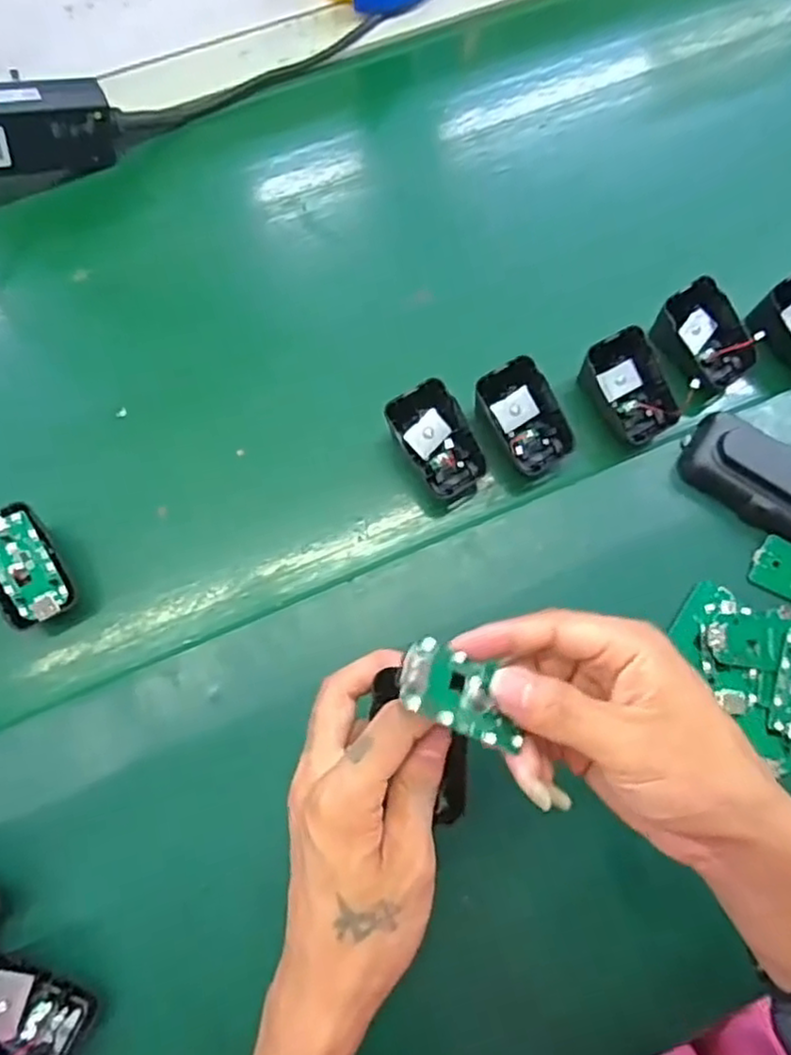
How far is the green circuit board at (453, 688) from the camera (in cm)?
28.1
